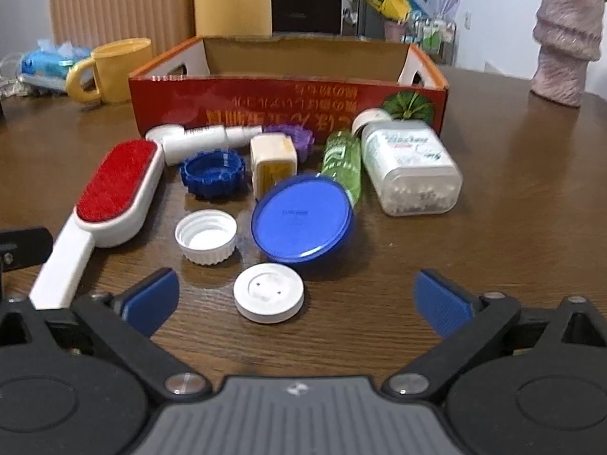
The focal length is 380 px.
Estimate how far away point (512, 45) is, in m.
1.195
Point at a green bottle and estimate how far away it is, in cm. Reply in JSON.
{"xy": [343, 160], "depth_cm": 29.4}
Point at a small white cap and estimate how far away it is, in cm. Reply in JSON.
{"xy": [267, 293], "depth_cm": 20.8}
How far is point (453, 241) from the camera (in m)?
0.258
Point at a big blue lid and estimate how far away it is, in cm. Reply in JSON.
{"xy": [302, 218], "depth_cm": 24.0}
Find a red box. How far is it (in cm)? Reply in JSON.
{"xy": [288, 110], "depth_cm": 36.2}
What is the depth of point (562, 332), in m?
0.064
